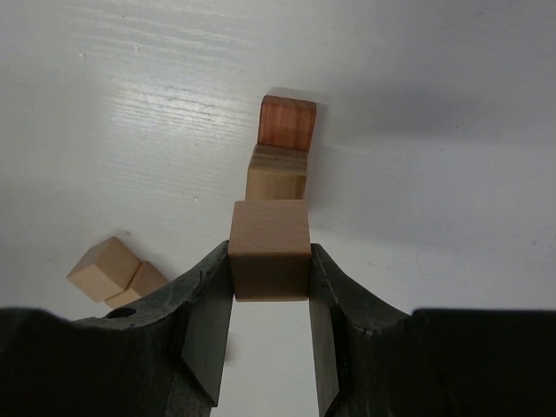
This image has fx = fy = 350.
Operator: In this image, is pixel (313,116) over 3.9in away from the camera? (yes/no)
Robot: Yes
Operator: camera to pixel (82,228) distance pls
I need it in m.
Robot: I'd estimate 0.257m.
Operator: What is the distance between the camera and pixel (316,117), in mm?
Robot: Approximately 199mm.
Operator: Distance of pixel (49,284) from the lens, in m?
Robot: I'd say 0.294m.
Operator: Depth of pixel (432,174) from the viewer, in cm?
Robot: Around 21.4cm.
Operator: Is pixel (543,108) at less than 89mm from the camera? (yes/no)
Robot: No
